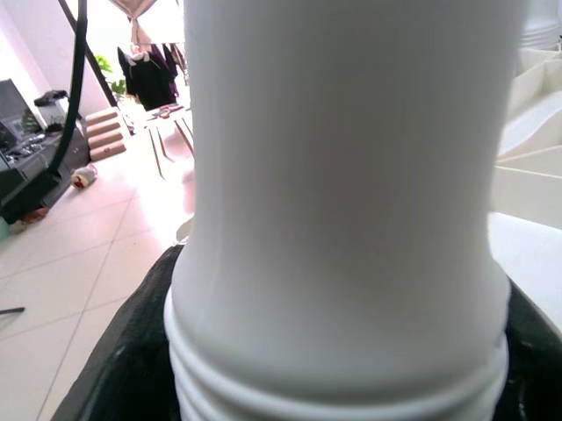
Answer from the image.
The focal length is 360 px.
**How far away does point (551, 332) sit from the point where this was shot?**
2.4 inches.

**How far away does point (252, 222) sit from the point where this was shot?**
2.7 inches.

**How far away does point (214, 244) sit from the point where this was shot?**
2.8 inches.

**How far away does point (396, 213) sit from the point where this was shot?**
2.6 inches.

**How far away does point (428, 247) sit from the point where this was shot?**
2.7 inches.

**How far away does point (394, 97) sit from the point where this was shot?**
2.4 inches.

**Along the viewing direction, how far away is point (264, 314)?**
2.6 inches.

